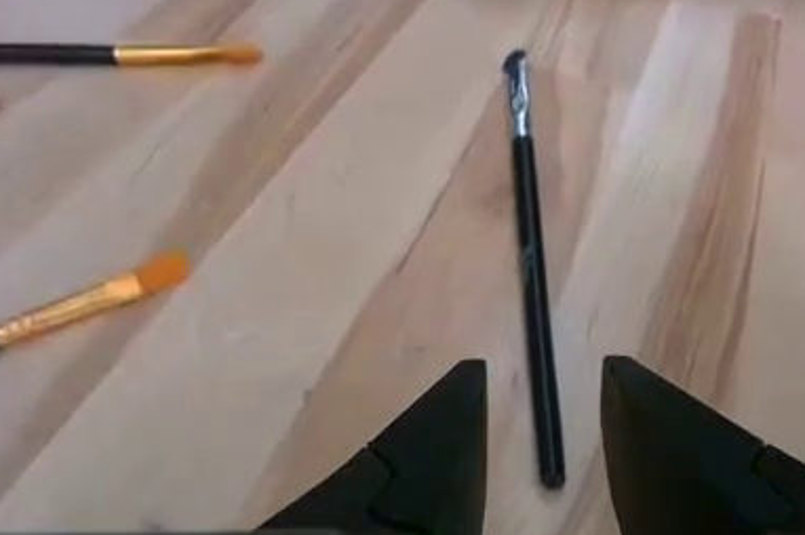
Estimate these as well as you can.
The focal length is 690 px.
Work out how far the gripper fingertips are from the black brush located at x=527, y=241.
It measures 7.7 cm.
